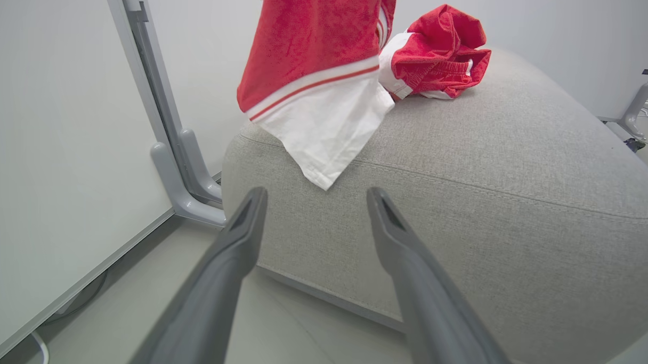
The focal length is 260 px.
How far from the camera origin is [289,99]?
0.275 metres

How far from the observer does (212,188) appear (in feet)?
2.268

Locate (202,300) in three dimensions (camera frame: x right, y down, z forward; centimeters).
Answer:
(-3.0, 2.9, 6.4)

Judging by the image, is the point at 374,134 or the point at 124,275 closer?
the point at 374,134

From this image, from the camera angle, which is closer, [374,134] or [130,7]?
[374,134]

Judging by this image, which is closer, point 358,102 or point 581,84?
point 358,102

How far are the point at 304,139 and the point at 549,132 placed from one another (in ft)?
0.923

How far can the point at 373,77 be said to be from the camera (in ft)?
0.809

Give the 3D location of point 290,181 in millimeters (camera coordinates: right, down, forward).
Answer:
(-41, -1, 326)

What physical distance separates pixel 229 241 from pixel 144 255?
0.680 meters

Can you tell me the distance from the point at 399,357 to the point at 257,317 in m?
0.259

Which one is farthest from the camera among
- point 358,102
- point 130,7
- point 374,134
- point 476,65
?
point 130,7

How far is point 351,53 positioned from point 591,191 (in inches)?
10.10

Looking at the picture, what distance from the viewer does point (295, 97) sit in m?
0.272

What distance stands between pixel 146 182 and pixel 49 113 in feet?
0.689

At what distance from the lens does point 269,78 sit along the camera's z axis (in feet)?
0.870

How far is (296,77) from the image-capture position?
0.261m

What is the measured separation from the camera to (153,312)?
494 mm

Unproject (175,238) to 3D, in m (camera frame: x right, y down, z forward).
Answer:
(-0.375, 0.143, 0.652)

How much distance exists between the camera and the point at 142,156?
529mm

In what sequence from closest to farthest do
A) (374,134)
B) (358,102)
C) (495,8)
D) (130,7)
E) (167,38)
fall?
(358,102)
(374,134)
(130,7)
(167,38)
(495,8)

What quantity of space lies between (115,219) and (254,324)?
344 mm

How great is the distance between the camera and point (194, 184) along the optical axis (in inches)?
26.38
